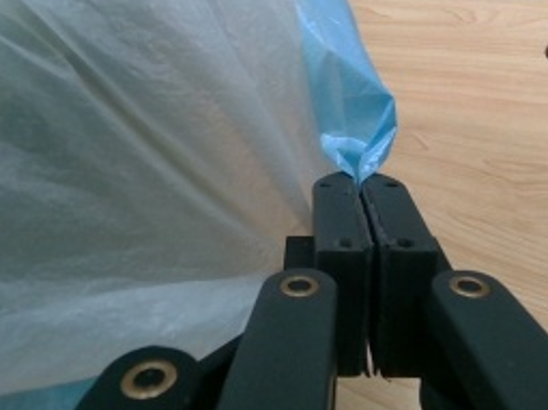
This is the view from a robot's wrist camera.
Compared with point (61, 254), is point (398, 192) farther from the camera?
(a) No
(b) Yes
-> a
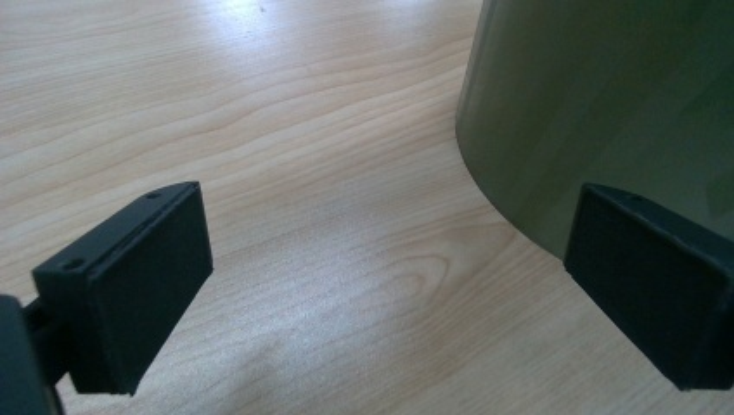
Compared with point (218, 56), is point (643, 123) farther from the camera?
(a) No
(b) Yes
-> a
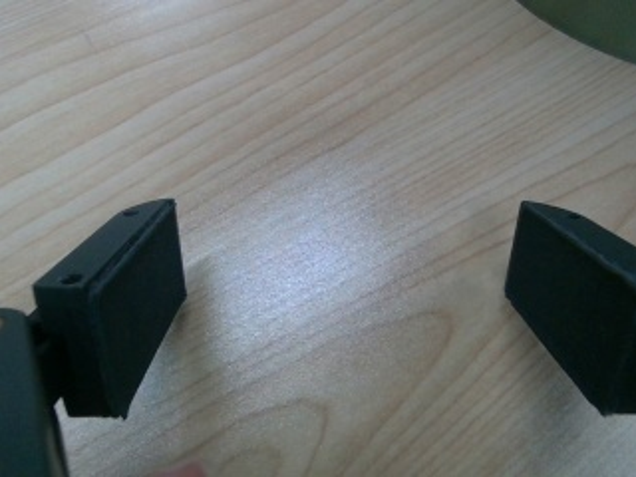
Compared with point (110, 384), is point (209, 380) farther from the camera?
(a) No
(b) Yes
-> b
